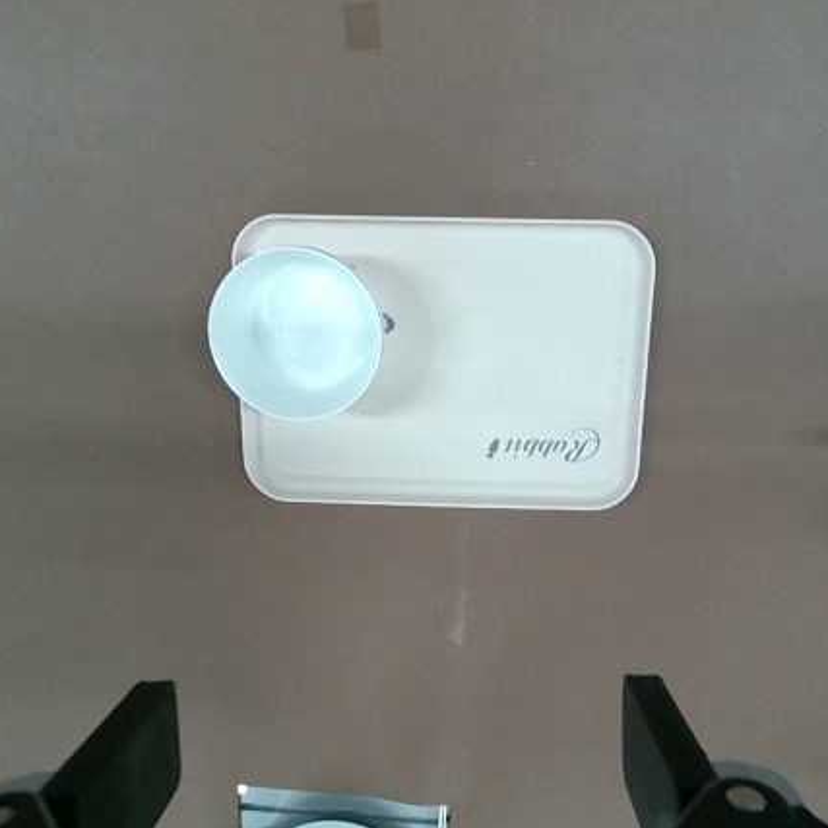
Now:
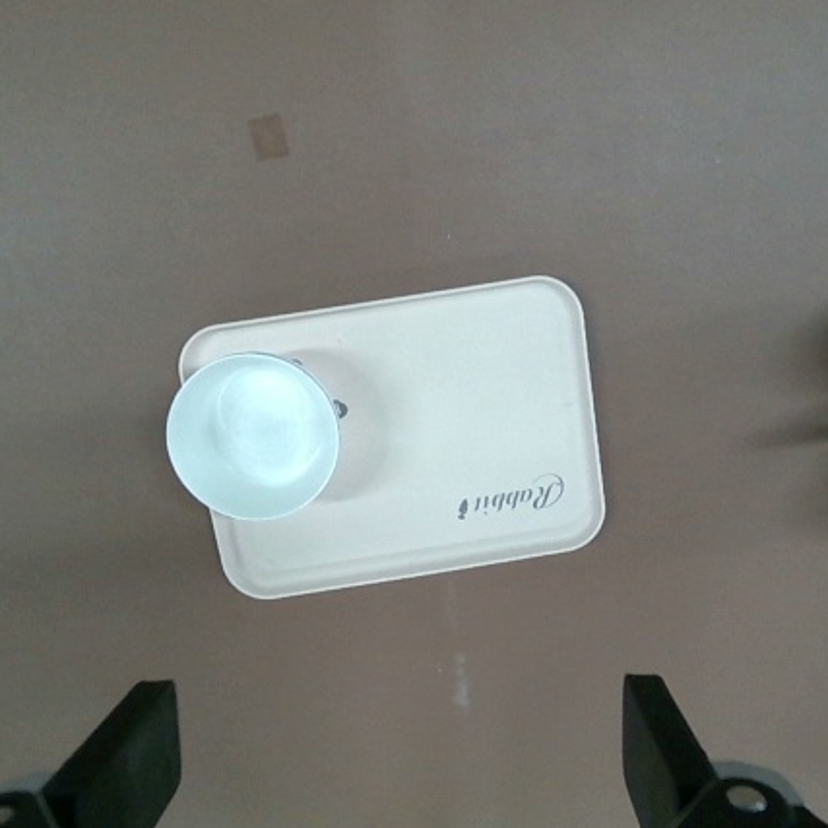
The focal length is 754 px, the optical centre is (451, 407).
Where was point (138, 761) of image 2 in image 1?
on the gripper
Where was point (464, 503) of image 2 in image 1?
[495, 442]
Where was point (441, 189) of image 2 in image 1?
[532, 111]
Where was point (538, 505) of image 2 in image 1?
[570, 458]
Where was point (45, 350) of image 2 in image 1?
[103, 210]
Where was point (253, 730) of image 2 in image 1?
[247, 625]
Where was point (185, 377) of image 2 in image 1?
[237, 261]
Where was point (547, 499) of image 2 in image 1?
[581, 454]
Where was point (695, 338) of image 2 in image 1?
[767, 316]
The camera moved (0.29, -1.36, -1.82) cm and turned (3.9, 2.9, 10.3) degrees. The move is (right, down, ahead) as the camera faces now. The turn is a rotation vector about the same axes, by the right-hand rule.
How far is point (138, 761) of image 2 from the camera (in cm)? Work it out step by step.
Match in image 1: it moves with the camera, so can't triangulate
Depth by eye ~ 13.1 cm
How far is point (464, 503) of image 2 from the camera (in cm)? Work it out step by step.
Match in image 1: (495, 442)
Lens distortion: small
Without the rotation = (495, 442) rotated by (-3.9, -2.9, -10.3) degrees = (467, 488)
Shift in y = 488 - 503 = -15 px
Pixels from centre = 488 - 407 = 81 px
Depth = (focal length * move down - pixels from centre * move ahead) / shift = (754 * (-1.36) - 81 * (-1.82)) / (-15) = (-1025.44 - (-147.42)) / (-15) = -878.02 / (-15) = 58.5 cm
